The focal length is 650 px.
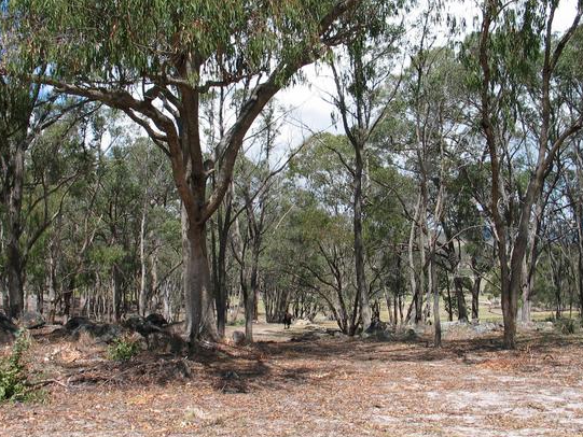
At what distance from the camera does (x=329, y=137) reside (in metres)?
24.8

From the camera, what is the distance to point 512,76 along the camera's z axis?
517 inches

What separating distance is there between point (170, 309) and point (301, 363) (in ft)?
119

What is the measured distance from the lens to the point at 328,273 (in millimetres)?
32492

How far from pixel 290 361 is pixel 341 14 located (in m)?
6.16

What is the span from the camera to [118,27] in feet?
27.8

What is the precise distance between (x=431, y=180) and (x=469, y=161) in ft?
5.21

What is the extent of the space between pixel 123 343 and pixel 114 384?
156 cm

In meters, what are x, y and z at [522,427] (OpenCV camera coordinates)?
(2.08, 1.89, 5.91)

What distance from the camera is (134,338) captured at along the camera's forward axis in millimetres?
10937

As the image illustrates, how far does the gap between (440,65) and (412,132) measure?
17.0 feet

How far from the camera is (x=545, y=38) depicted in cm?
1254

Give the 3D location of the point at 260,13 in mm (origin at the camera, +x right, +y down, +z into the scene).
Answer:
(-436, -2866, 8983)

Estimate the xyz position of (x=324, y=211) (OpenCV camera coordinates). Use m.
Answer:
(1.36, -0.29, 26.40)

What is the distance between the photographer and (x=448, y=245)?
26.5 meters

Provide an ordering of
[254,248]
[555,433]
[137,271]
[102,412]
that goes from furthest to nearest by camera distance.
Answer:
[137,271] → [254,248] → [102,412] → [555,433]

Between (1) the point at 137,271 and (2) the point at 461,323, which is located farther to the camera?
(1) the point at 137,271

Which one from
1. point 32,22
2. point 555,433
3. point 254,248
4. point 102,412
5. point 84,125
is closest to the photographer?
point 555,433

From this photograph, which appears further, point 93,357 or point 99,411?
point 93,357

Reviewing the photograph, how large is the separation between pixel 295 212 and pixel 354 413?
21.9 meters

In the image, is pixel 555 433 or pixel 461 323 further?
pixel 461 323

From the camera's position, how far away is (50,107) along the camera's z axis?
1805 centimetres

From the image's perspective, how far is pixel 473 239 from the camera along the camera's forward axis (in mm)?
30812
